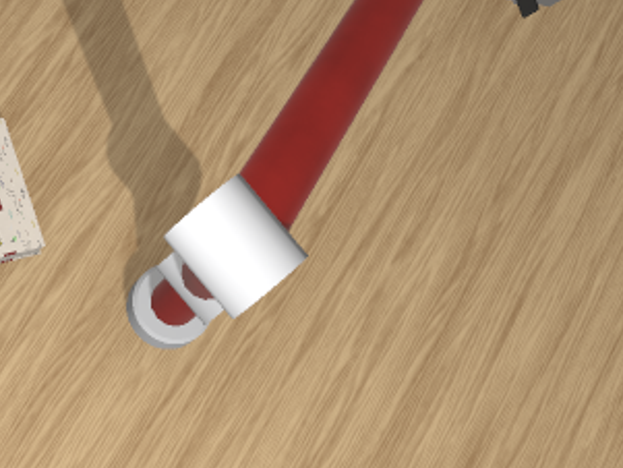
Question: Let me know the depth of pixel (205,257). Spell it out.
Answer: Eighty-three centimetres.

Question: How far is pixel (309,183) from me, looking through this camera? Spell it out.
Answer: Ninety-one centimetres.

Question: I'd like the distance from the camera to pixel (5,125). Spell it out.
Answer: One hundred thirty-two centimetres.

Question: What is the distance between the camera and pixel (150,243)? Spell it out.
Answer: One hundred thirty-seven centimetres.

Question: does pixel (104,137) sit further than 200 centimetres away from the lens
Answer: Nope.

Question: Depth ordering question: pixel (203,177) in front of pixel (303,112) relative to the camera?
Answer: Nope.

